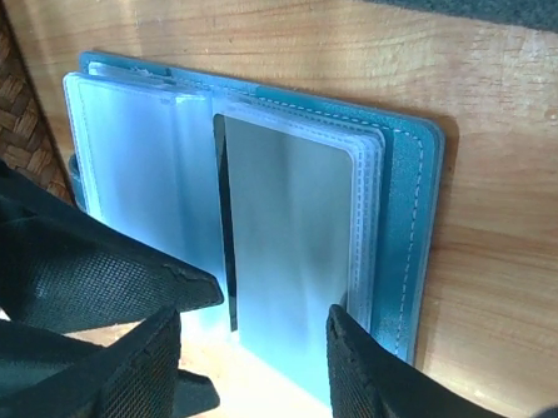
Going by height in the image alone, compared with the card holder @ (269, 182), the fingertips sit lower.
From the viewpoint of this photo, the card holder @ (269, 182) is 15.3 cm away.
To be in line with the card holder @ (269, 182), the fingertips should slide 0.5 cm right.
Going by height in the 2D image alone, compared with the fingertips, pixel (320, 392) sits lower.
